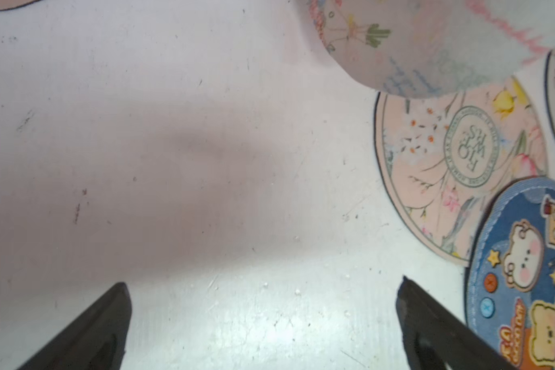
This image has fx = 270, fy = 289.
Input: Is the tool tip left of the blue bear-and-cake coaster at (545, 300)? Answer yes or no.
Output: Yes
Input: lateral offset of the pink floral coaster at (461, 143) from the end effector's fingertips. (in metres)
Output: I'd say 0.165 meters to the right.
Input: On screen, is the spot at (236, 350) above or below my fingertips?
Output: The spot at (236, 350) appears below the fingertips in the 2D image.
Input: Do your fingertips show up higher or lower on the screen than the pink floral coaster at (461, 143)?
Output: The fingertips are lower in the picture.
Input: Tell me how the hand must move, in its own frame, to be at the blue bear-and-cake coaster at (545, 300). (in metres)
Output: It's 0.232 meters to the right, 0.117 meters down and 0.079 meters forward.
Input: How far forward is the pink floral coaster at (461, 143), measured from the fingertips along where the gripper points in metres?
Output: Still 0.135 meters.
